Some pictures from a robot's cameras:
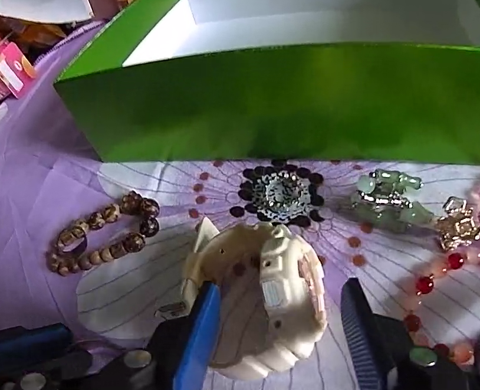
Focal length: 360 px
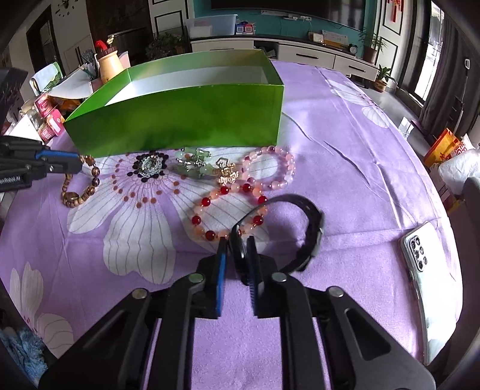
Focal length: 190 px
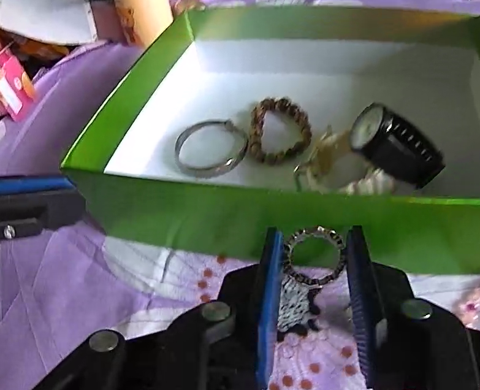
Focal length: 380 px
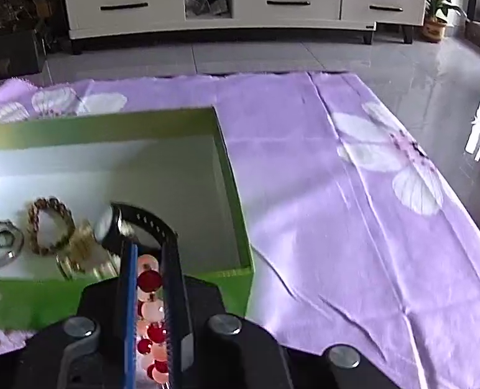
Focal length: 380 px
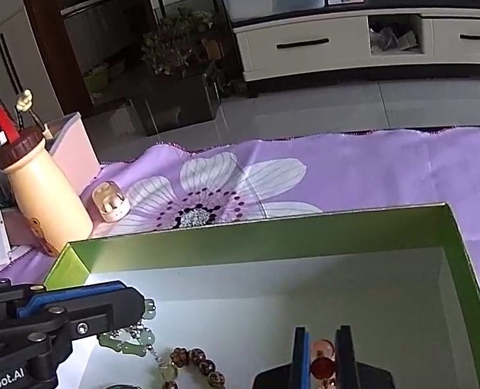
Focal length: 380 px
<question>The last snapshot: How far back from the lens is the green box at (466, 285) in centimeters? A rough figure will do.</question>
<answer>16 cm</answer>
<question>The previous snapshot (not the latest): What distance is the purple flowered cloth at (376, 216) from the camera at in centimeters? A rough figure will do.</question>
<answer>38 cm</answer>
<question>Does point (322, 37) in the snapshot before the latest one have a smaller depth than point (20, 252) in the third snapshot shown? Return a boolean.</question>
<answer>false</answer>
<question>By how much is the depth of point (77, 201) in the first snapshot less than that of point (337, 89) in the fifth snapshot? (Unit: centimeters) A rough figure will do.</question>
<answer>149 cm</answer>
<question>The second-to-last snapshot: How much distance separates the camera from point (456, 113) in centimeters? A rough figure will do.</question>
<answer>155 cm</answer>
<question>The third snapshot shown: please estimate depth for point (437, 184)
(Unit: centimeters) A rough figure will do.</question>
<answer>24 cm</answer>
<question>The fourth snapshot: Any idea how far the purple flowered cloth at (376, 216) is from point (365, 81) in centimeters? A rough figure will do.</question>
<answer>150 cm</answer>
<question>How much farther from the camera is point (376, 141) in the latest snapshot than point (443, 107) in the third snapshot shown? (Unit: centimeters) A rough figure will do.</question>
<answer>13 cm</answer>
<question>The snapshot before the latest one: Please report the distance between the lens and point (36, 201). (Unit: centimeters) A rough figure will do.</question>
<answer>35 cm</answer>
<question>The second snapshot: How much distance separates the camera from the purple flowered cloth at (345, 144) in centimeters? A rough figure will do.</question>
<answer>21 cm</answer>
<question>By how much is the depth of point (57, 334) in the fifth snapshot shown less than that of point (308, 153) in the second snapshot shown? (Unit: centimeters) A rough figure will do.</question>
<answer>6 cm</answer>
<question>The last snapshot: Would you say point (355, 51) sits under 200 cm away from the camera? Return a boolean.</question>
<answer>true</answer>
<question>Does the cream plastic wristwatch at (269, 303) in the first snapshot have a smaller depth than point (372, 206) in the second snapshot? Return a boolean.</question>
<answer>true</answer>
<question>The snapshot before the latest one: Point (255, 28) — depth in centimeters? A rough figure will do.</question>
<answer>192 cm</answer>
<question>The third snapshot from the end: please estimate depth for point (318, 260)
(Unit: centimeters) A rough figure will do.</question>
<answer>21 cm</answer>
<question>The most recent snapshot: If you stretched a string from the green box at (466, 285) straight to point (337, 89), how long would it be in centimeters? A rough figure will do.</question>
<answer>168 cm</answer>
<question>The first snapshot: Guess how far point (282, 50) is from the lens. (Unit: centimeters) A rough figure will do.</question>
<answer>15 cm</answer>
